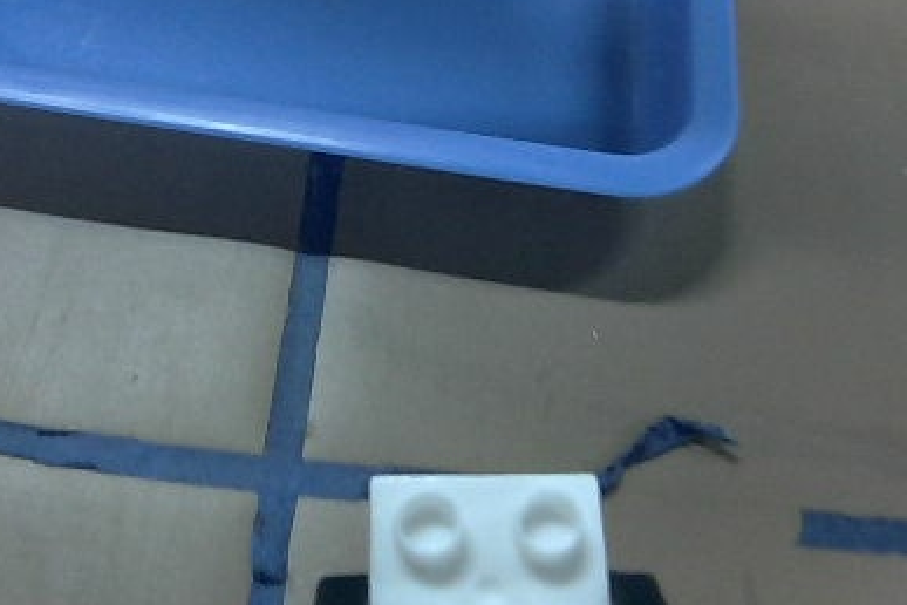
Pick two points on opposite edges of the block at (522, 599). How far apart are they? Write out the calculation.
Real span ≈ 3.1 cm
Opposite edges: (370, 602), (607, 598)
Span in the image = √((607 - 370)² + (602 - 598)²) = 237 px
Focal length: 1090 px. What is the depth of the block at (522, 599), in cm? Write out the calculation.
Distance = focal length × real span / span in the image = 1090 × 3.1 / 237 = 14.3 cm
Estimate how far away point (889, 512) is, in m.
0.287
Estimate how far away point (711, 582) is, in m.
0.273
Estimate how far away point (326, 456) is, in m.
0.284
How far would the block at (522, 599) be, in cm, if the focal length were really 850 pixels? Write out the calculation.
Distance = focal length × real span / span in the image = 850 × 3.1 / 237 = 11.1 cm
